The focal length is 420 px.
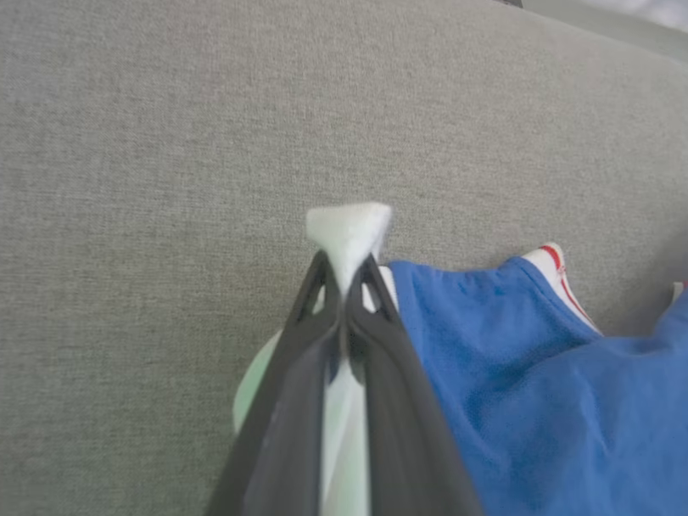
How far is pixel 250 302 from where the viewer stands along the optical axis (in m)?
0.164

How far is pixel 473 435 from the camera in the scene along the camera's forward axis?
0.162 metres

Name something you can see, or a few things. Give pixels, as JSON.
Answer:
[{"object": "white cloth", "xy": [349, 232]}]

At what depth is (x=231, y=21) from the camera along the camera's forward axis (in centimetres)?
19.2

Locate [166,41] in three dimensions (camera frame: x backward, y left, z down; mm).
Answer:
(-177, 81, -99)

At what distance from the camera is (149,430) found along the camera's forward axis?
0.472 feet

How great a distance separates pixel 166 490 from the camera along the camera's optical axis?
0.468 ft

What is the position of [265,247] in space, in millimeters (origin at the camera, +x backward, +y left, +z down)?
(-170, 33, -5)

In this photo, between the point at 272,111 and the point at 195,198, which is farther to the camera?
the point at 272,111

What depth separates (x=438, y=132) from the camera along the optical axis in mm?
218

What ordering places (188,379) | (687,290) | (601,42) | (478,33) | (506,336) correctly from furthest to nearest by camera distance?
(601,42), (478,33), (687,290), (506,336), (188,379)

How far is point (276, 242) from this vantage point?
0.173m

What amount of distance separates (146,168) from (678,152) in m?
0.351

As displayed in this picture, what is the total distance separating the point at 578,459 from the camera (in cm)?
15.1

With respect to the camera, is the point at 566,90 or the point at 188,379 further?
the point at 566,90

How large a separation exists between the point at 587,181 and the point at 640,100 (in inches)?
4.49

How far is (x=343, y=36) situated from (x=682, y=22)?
4.497ft

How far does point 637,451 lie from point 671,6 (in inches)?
56.02
